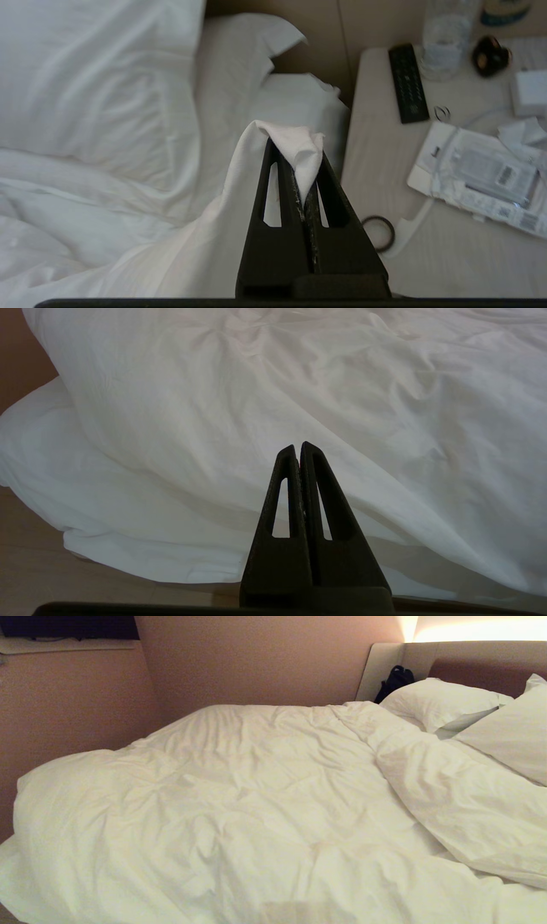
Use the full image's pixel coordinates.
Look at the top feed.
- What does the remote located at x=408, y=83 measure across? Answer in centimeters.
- 5.0 cm
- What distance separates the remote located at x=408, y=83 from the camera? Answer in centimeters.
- 54.1 cm
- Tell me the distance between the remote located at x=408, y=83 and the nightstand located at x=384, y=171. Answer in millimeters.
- 192 mm
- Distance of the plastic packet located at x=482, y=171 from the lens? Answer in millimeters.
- 423 mm
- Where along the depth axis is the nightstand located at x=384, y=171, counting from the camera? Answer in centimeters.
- 49.0 cm
